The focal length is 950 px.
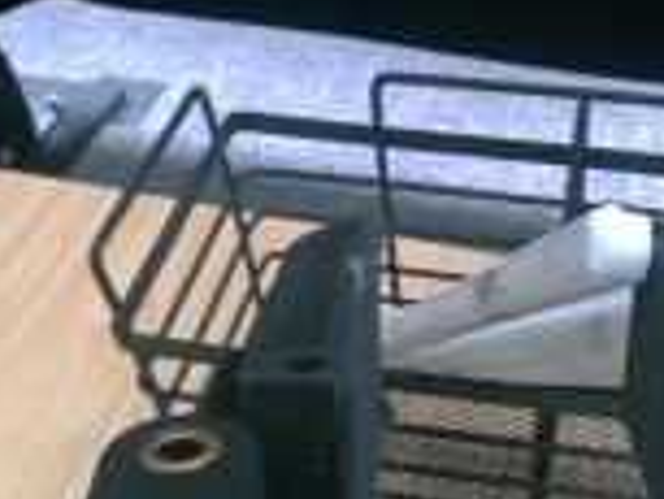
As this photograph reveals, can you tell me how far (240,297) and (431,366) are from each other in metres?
0.215

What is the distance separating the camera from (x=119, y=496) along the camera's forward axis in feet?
0.215

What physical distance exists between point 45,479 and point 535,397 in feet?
0.714

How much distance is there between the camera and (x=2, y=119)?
1.476m

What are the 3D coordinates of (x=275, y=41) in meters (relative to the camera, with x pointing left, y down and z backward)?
(0.093, -0.358, -1.651)

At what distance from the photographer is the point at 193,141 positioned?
1.476m

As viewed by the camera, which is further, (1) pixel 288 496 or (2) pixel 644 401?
(2) pixel 644 401

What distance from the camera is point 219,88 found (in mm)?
1575

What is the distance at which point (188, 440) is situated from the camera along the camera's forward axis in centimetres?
7.2

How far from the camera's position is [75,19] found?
176.8 cm

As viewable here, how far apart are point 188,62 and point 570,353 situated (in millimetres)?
1556

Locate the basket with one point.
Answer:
(588, 149)

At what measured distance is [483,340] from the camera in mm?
169

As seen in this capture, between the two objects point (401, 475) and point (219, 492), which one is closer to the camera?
point (219, 492)

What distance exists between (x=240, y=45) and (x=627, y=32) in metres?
0.723

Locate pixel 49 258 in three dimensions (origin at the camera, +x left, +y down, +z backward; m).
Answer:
(0.122, 0.004, -0.427)

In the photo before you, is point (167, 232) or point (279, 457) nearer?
point (279, 457)

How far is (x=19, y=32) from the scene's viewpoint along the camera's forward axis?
175.5cm
